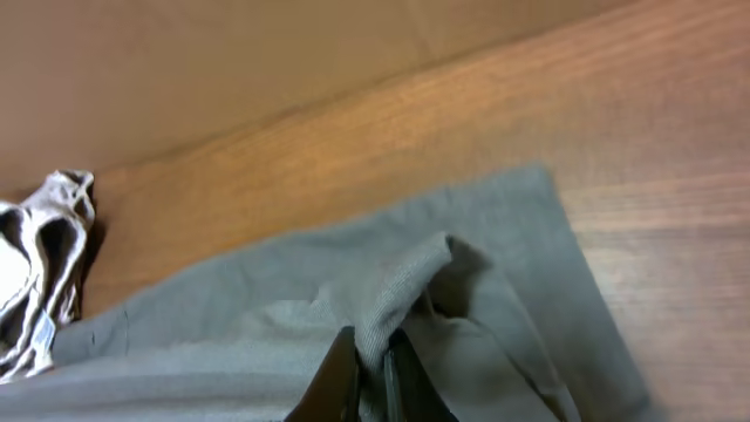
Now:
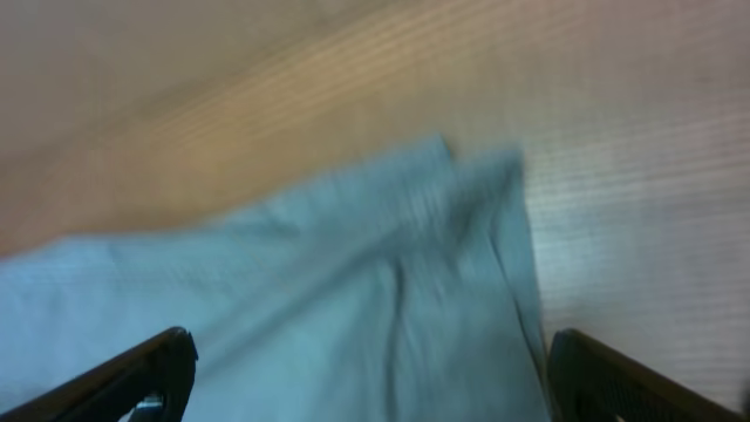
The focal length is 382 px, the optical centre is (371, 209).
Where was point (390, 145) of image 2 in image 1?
[484, 170]
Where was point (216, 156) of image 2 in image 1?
[333, 167]
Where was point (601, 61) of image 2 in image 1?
[667, 116]
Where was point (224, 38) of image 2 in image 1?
[348, 74]
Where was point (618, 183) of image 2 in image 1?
[675, 213]
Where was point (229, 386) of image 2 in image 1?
hidden
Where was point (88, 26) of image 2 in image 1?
[252, 62]
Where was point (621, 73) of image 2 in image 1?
[684, 126]
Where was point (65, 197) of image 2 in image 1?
[199, 190]
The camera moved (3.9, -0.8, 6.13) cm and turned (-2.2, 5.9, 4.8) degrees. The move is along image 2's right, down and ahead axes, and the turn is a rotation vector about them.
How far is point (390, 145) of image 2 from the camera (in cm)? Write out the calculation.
Same point in image 1: (484, 170)
Lens distortion: small
With the camera's turn undone = (484, 170) rotated by (2.2, -5.9, -4.8) degrees = (439, 149)
Parallax in x = 439 − 390 = 49 px
Pixels from centre = 439 − 371 = 68 px
Depth = (focal length × move right − pixels from centre × move ahead) ÷ parallax = (382 × 3.9 − 68 × 6.13) ÷ 49 = (1489.8 − 416.84) ÷ 49 = 1072.96 ÷ 49 = 21.9 cm
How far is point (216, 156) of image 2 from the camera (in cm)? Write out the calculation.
Same point in image 1: (333, 167)
Lens distortion: small
With the camera's turn undone = (333, 167) rotated by (2.2, -5.9, -4.8) degrees = (288, 156)
Parallax in x = 288 − 216 = 72 px
Pixels from centre = 288 − 371 = -83 px
Depth = (focal length × move right − pixels from centre × move ahead) ÷ parallax = (382 × 3.9 − (-83) × 6.13) ÷ 72 = (1489.8 − (-508.79)) ÷ 72 = 1998.59 ÷ 72 = 27.8 cm
